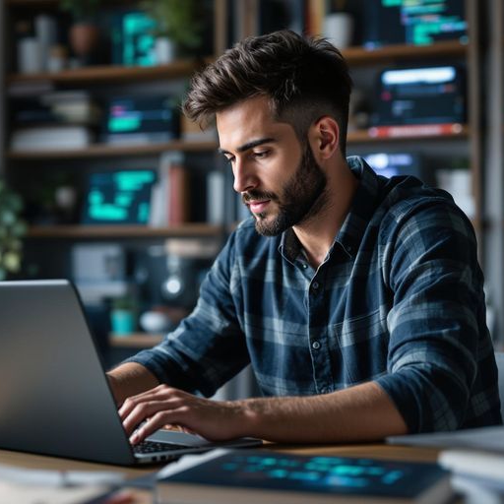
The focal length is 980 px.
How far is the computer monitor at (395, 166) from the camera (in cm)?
365.8
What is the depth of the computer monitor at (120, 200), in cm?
401.2
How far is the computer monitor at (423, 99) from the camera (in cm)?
355.5
